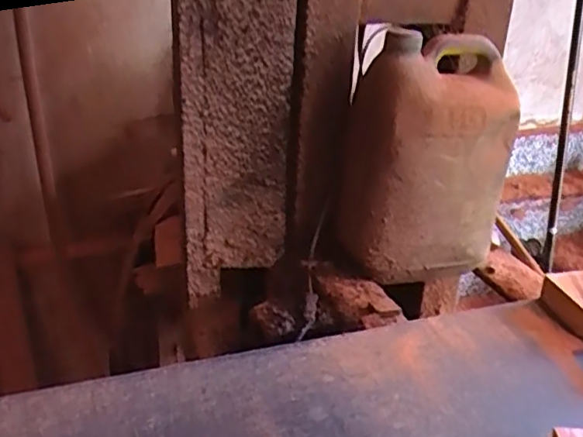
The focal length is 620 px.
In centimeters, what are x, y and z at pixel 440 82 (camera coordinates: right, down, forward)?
(16.9, -15.4, 70.6)

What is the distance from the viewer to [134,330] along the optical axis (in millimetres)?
1417

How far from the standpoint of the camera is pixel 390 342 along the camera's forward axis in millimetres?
572

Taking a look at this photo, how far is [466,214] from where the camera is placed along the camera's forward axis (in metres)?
0.732

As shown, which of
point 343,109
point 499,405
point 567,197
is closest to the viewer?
point 499,405

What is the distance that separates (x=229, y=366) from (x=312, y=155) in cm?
32.6

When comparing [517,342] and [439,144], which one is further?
[439,144]

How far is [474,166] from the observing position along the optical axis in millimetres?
711

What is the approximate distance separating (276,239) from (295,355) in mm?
239

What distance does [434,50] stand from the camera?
0.701 m

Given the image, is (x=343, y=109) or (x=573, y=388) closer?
(x=573, y=388)

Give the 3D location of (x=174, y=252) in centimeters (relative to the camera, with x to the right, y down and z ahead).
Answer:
(-18.7, 5.5, 99.4)

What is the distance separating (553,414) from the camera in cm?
49.8

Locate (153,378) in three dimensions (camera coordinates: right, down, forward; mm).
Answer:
(-111, 129, 503)

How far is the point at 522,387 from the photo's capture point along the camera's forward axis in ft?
1.742

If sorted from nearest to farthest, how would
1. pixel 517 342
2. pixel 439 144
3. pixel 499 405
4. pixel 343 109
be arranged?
1. pixel 499 405
2. pixel 517 342
3. pixel 439 144
4. pixel 343 109

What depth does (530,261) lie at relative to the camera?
794mm

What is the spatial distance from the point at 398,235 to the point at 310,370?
0.810 ft

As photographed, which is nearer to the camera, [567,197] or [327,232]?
[327,232]

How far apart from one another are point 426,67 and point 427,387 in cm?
36.1

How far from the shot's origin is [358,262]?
748 millimetres

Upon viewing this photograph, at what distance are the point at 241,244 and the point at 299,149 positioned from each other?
136 millimetres

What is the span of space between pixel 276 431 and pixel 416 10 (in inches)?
21.17
